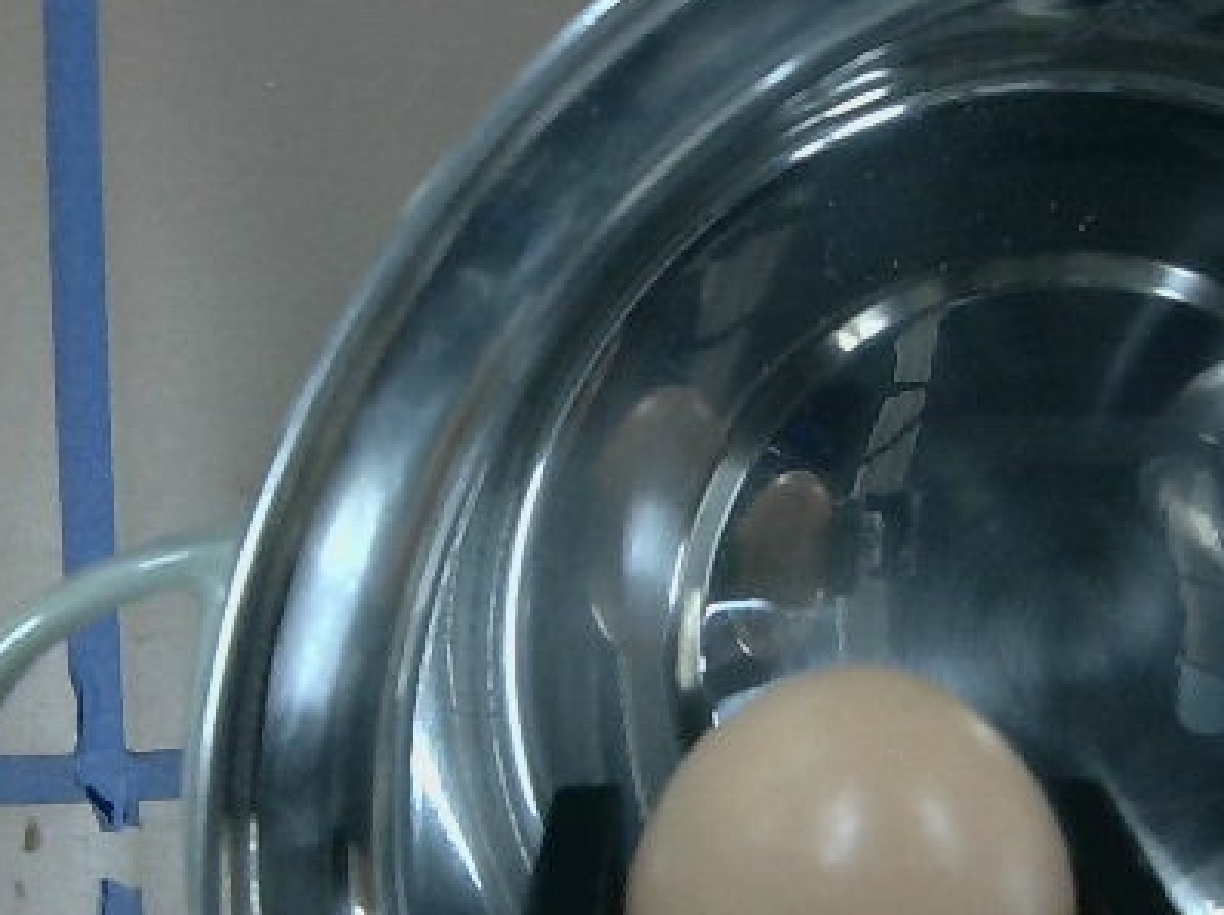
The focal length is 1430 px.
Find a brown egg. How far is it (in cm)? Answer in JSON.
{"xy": [852, 901], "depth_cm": 13.9}
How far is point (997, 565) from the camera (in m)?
0.246
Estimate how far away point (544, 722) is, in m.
0.232
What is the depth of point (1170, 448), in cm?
24.7
